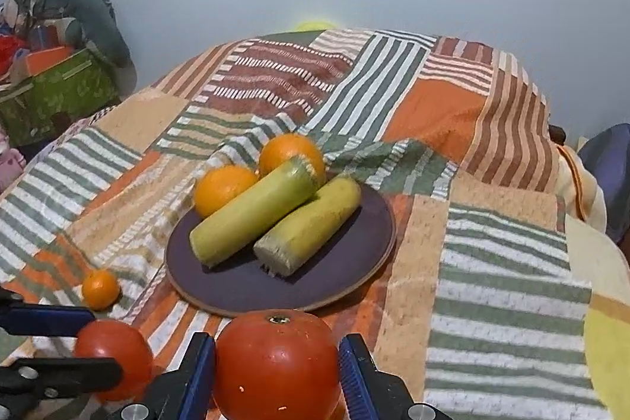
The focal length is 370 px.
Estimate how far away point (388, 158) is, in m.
0.39
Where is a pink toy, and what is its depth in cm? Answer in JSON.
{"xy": [3, 161], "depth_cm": 80.1}
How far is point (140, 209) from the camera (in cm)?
39.7
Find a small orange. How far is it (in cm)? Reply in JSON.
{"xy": [220, 184], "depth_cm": 31.8}
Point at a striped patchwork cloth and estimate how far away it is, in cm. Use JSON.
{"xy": [507, 313], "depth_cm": 21.8}
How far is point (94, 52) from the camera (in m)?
1.31
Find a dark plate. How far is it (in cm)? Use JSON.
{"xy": [236, 286], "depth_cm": 27.7}
